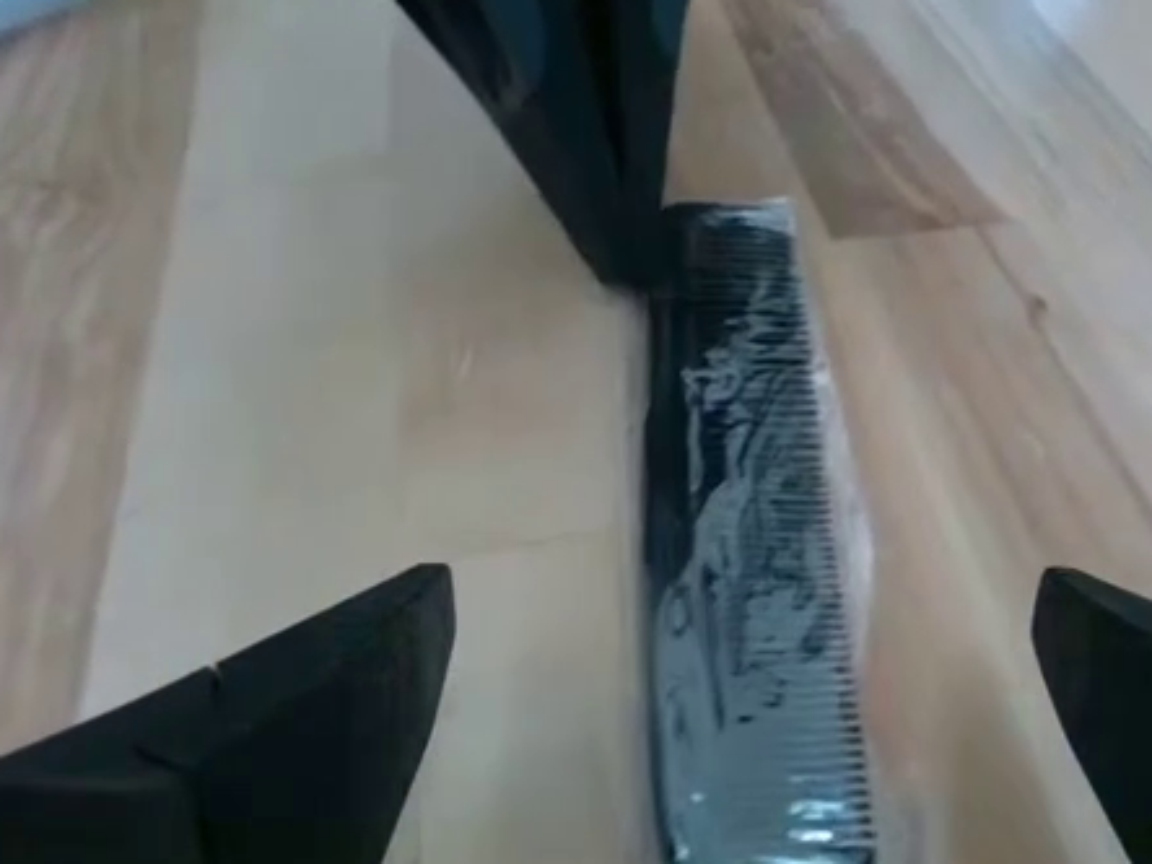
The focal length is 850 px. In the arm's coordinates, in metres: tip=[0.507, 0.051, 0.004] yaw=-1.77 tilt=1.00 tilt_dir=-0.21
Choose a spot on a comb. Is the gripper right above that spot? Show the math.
Comb: at (756, 730)
Where the gripper would land: (737, 647)
Error right in the picture ≈ 0.002 m
Error up in the picture ≈ -0.012 m
Picture right, in the arm's axes = (cos(yaw), sin(yaw)) = (cos(-1.77), sin(-1.77)) = (-0.198, -0.980)
Picture up, in the arm's axes = (-sin(yaw), cos(yaw)) = (0.980, -0.198)
Move = error right · picture right + error up · picture up = 0.002 · (-0.198, -0.980) + (-0.012) · (0.980, -0.198) = (-0.012, 0.000) m
Goal = tip + move = (0.507, 0.051) + (-0.012, 0.000) = (0.495, 0.051) m
Length of the move = √((-0.012)² + 0.000²) = 0.012 m
Lined up (within 0.02 m)? 0.012 < 0.02, so yes
